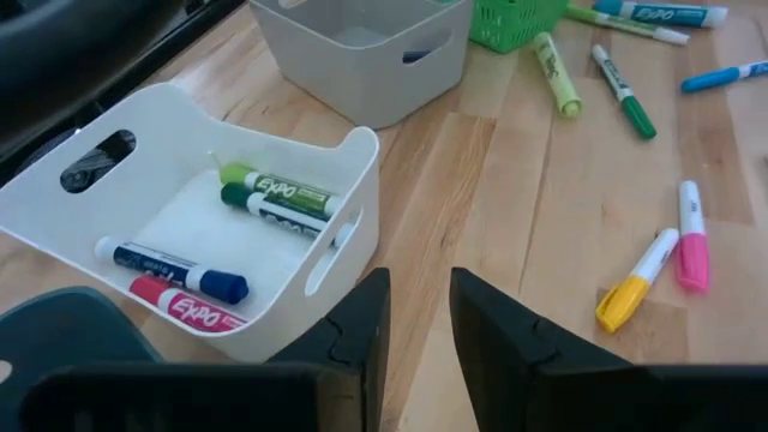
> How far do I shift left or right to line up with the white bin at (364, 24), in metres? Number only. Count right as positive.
-0.038
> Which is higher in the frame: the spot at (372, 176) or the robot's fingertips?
the spot at (372, 176)
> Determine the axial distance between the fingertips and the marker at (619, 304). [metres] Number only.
0.088
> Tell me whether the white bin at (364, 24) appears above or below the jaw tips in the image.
above
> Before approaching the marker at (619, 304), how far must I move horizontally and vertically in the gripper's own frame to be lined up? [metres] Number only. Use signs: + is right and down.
+0.118, +0.060
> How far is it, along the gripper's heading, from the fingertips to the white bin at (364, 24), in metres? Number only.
0.412
